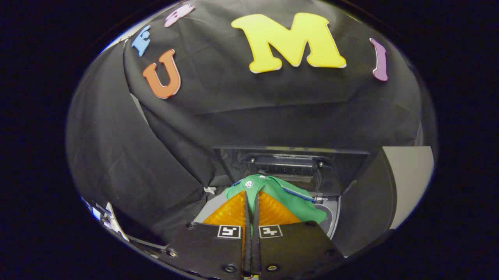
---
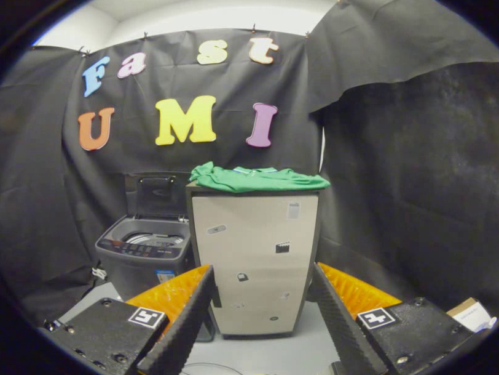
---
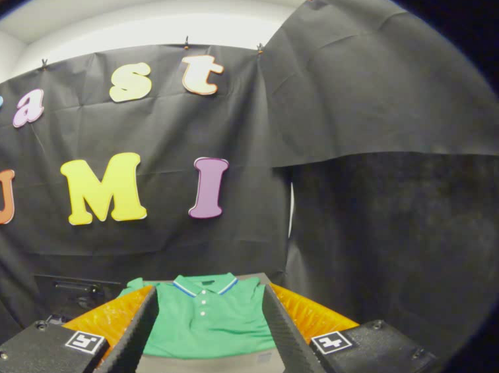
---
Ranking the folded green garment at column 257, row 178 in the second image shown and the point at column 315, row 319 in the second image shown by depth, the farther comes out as the point at column 315, row 319 in the second image shown.
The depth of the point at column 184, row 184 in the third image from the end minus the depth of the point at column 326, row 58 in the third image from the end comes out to 63.6 cm.
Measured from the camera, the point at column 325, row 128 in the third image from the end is 50.2 cm away.
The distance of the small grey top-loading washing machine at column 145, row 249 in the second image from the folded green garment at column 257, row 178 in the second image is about 46.3 cm.
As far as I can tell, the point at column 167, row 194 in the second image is 80.3 cm from the camera.
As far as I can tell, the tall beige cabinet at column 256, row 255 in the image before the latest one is 55.7 cm from the camera.
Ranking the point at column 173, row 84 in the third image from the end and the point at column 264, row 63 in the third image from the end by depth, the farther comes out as the point at column 173, row 84 in the third image from the end.
